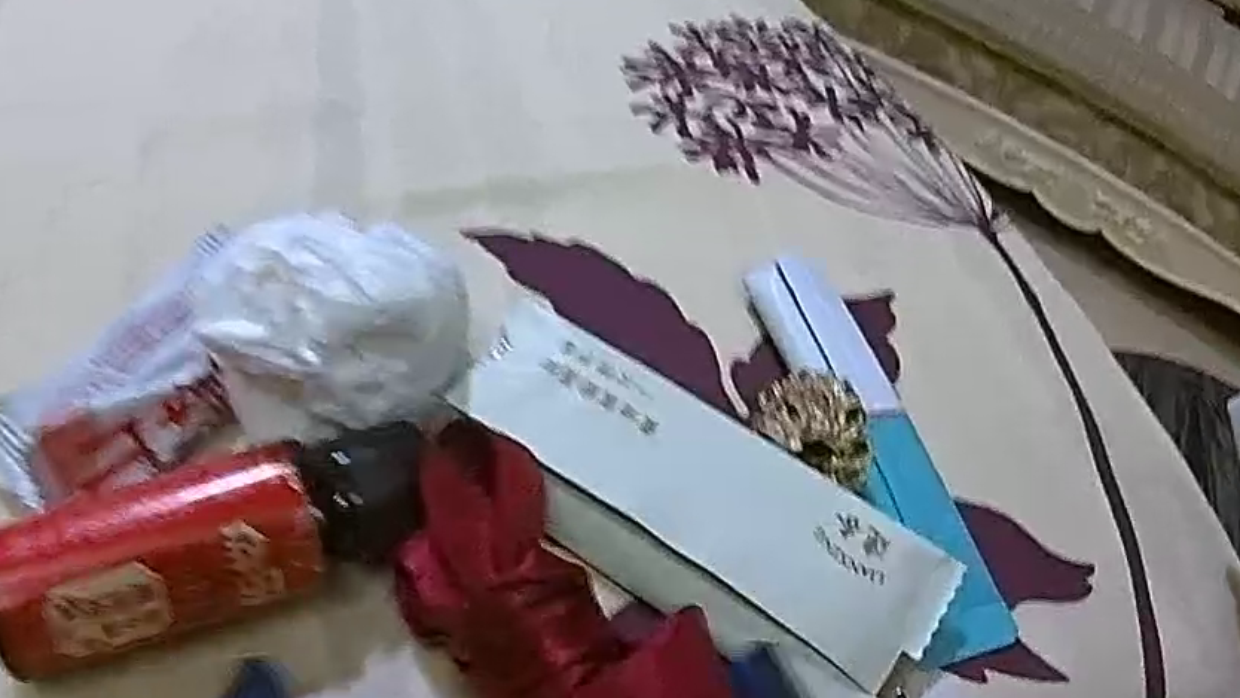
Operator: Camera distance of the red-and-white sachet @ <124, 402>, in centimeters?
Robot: 14.3 cm
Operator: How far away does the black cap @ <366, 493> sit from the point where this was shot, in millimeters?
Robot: 132 mm
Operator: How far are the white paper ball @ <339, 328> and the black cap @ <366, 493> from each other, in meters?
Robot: 0.025 m
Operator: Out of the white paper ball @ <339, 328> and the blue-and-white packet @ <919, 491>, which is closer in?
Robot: The white paper ball
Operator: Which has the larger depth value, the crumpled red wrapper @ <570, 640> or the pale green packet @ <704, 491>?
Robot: The pale green packet
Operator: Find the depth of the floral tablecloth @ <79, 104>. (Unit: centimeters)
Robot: 23.0 cm
